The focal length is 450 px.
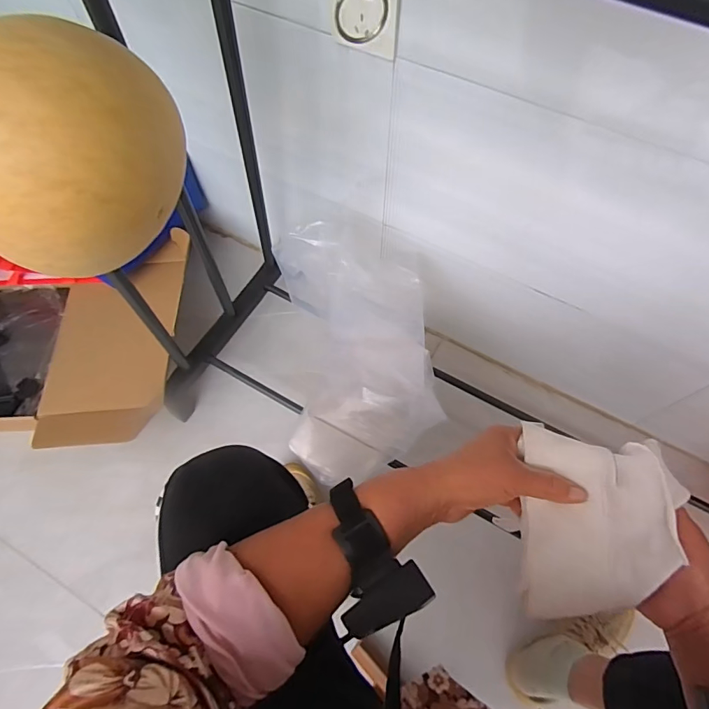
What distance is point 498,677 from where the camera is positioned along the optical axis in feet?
2.41

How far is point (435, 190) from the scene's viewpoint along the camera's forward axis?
723 millimetres

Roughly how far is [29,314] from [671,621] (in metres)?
1.25

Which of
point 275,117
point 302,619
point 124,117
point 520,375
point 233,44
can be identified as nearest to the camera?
point 124,117

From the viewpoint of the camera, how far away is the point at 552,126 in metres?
0.60

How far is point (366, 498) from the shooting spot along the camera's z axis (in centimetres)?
36.2

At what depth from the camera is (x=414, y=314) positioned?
0.71m

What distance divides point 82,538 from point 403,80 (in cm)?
89.4

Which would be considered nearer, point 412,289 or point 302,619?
point 302,619

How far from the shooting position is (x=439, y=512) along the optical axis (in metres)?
0.37

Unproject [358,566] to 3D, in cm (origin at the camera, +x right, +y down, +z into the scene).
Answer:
(0.3, 16.3, 35.0)

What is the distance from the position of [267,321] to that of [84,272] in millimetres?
649

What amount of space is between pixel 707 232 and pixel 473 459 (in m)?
0.51

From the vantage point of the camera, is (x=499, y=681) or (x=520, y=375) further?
(x=520, y=375)

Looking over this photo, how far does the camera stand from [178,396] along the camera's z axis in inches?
34.36

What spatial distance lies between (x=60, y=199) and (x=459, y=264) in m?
0.68

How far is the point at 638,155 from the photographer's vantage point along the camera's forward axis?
0.59m

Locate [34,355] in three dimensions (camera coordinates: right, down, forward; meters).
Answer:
(-0.727, 0.002, 1.030)

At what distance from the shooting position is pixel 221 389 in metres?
0.93

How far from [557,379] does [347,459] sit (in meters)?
0.49

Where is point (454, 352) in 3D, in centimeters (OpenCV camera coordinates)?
(21.7, -0.5, 98.8)

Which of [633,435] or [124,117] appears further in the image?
[633,435]

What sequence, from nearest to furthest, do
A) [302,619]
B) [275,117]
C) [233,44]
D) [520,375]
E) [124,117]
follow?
[124,117] < [302,619] < [233,44] < [275,117] < [520,375]
